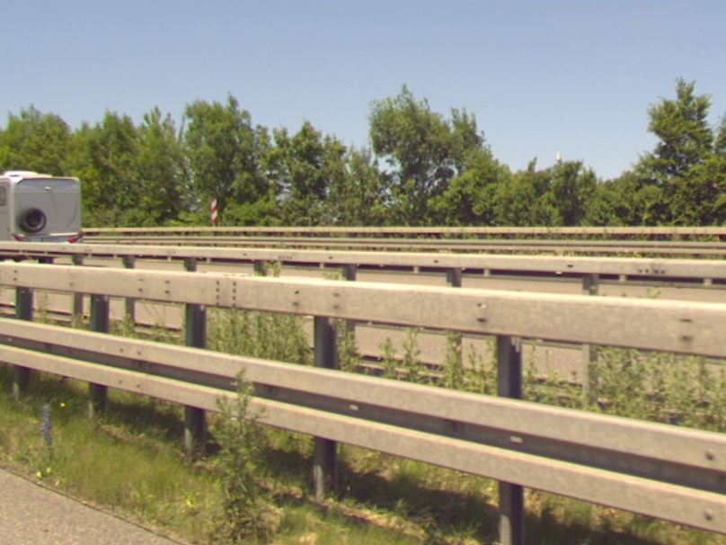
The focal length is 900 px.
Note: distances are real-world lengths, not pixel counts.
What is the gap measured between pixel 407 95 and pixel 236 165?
1282 centimetres

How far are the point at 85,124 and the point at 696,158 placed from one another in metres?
39.2

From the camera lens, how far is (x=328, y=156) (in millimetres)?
42502

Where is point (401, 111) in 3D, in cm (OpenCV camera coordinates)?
(150, -602, 3431)

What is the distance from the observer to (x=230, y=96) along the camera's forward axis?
1770 inches

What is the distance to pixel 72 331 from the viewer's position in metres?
13.0

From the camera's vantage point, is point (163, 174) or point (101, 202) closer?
point (101, 202)

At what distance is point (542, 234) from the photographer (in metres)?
27.3

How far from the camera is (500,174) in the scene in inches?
1316

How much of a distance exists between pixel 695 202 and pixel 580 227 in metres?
4.19

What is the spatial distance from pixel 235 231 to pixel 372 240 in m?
8.54

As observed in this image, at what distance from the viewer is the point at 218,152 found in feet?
145

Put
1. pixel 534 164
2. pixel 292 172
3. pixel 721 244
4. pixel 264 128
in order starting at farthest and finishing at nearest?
pixel 264 128 > pixel 292 172 > pixel 534 164 > pixel 721 244

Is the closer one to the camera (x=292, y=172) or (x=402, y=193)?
(x=402, y=193)

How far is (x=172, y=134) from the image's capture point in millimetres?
50092

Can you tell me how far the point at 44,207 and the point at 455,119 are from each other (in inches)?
618

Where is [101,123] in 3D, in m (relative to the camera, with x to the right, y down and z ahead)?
(-14.81, -8.39, 54.11)

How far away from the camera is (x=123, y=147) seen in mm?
50225

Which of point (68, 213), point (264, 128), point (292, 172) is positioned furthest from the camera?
point (264, 128)

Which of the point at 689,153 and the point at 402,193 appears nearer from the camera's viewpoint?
the point at 689,153

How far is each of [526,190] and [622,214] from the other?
3.69 meters

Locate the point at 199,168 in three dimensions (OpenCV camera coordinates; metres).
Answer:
(-8.13, -5.17, 47.07)

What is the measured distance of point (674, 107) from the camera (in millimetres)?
26738
